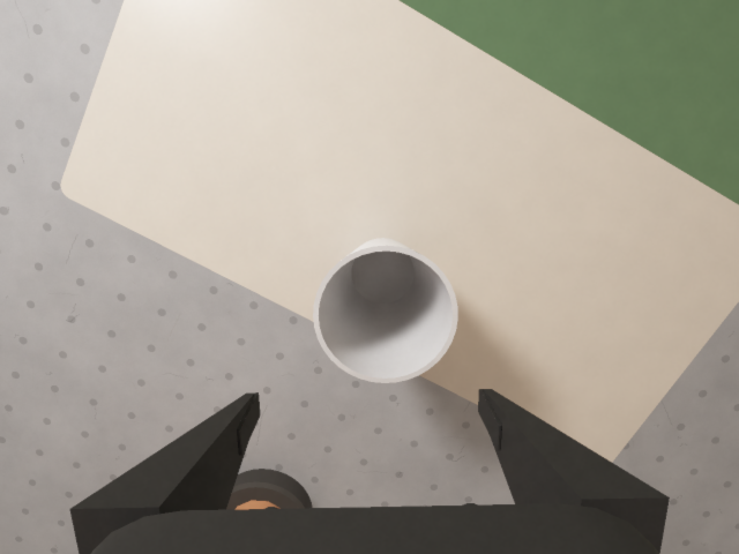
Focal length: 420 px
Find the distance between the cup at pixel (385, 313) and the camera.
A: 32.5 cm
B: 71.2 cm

A

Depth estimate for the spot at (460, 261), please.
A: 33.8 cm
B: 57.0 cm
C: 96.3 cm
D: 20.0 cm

A

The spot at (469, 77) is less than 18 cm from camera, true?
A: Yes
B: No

B

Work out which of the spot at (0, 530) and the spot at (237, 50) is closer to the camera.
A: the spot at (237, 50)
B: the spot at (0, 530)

A

